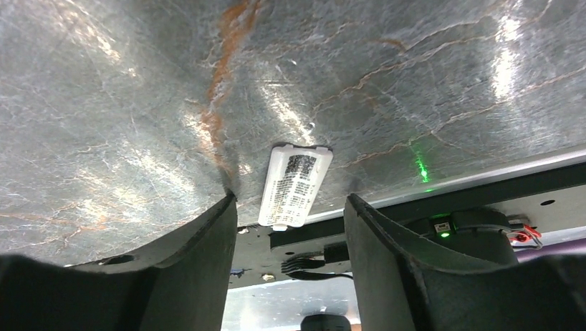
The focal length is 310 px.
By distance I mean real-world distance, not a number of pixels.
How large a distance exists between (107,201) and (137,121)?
0.215ft

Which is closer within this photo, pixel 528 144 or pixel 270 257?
pixel 528 144

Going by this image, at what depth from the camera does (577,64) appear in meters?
0.090

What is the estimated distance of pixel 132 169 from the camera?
4.88 inches

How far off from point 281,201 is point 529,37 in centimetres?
10.9

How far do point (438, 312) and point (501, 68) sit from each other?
0.073 metres

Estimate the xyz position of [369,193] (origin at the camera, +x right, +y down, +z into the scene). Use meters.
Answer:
(0.038, 0.014, 0.153)

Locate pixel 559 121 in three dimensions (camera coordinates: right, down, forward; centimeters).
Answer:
(9.8, -1.6, 11.3)

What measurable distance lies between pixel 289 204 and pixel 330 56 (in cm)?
8.5

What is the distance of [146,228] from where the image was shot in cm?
17.5

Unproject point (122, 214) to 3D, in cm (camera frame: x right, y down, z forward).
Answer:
(-8.7, 2.5, 15.8)

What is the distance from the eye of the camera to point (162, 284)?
6.3 centimetres

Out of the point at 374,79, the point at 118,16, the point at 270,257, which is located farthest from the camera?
the point at 270,257

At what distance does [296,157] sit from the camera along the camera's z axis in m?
0.122

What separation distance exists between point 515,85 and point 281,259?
165mm

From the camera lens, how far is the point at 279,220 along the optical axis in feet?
0.540

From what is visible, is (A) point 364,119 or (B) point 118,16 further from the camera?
(A) point 364,119

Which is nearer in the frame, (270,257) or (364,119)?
(364,119)

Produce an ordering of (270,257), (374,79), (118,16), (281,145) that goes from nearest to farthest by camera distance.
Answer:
1. (118,16)
2. (374,79)
3. (281,145)
4. (270,257)

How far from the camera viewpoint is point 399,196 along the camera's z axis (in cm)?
15.8

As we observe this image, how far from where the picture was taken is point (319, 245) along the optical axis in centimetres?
19.1

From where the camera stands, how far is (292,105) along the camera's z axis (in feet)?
0.323
